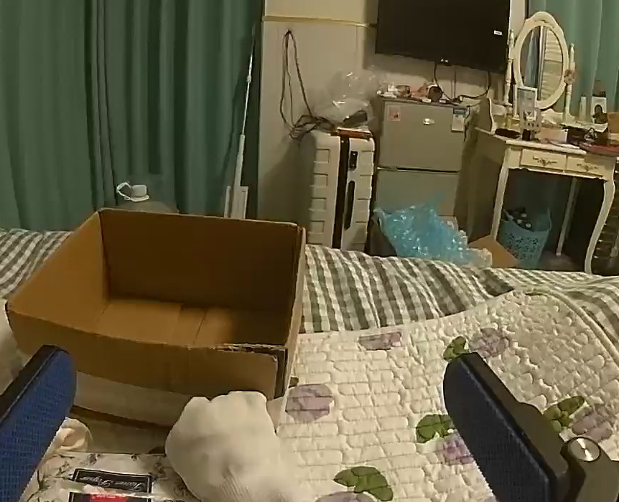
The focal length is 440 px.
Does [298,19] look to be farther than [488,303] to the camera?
Yes

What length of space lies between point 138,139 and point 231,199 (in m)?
0.581

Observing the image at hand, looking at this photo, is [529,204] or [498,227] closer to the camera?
[498,227]

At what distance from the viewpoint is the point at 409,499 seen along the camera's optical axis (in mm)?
287

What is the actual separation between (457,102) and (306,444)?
1.984 meters

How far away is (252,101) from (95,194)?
94.4 cm

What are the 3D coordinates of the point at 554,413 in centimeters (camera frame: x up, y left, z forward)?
(-13.7, -20.8, 31.3)

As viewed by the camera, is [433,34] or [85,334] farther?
[433,34]

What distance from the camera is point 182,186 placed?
7.199 feet

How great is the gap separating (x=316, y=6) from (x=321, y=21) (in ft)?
0.271

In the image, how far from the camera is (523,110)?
1.949m

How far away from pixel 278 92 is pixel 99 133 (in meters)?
0.925

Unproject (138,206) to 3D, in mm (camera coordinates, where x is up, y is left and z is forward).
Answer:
(162, 625, 1536)

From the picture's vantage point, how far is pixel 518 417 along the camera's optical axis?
7.8 cm

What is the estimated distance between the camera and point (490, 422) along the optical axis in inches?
3.31

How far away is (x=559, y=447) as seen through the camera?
6.9cm

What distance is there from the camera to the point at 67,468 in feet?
0.740

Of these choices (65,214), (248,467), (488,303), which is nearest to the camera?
(248,467)

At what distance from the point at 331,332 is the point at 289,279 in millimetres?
72

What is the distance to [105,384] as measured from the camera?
0.924 feet

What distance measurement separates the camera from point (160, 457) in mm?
262

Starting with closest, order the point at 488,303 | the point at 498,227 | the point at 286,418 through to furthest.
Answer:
the point at 286,418, the point at 488,303, the point at 498,227

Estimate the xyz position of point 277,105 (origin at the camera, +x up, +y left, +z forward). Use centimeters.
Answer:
(69.9, 14.5, 203.9)
